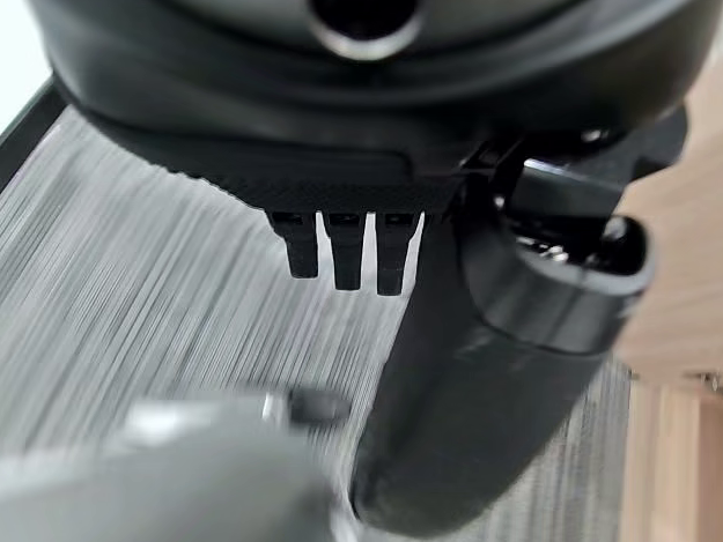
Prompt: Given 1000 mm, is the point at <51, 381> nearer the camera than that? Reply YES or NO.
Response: YES

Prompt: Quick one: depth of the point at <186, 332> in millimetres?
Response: approximately 549 mm

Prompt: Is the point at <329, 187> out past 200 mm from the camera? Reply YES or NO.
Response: NO

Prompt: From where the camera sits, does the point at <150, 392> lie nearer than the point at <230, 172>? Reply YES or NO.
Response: NO

